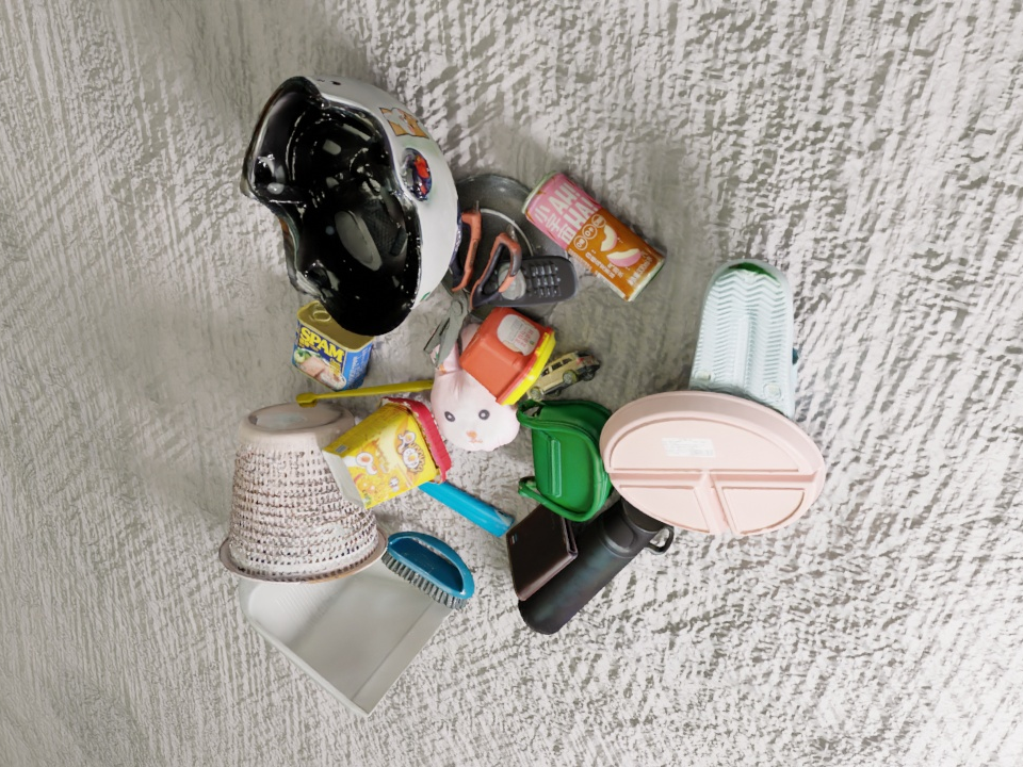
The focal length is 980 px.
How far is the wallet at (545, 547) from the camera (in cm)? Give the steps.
Edges: (511, 573), (570, 522)
Actual size across the view ≈ 9.6 cm
Size in pixels = √((570 − 511)² + (573 − 522)²) = 78 px
Distance = focal length × actual size / size in pixels = 980 × 9.6 / 78 = 120.6 cm
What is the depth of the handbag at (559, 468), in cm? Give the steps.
Edges: (572, 399), (572, 521)
Actual size across the view ≈ 14.0 cm
Size in pixels = 521 − 399 = 122 px
Distance = focal length × actual size / size in pixels = 980 × 14.0 / 122 = 112.5 cm
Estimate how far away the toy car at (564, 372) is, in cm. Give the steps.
Edges: (528, 393), (601, 363)
Actual size across the view ≈ 8.8 cm
Size in pixels = √((601 − 528)² + (393 − 363)²) = 79 px
Distance = focal length × actual size / size in pixels = 980 × 8.8 / 79 = 109.2 cm
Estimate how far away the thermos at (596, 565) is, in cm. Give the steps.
Edges: (525, 623), (660, 521)
Actual size across the view ≈ 20.5 cm
Size in pixels = √((660 − 525)² + (623 − 521)²) = 169 px
Distance = focal length × actual size / size in pixels = 980 × 20.5 / 169 = 118.9 cm
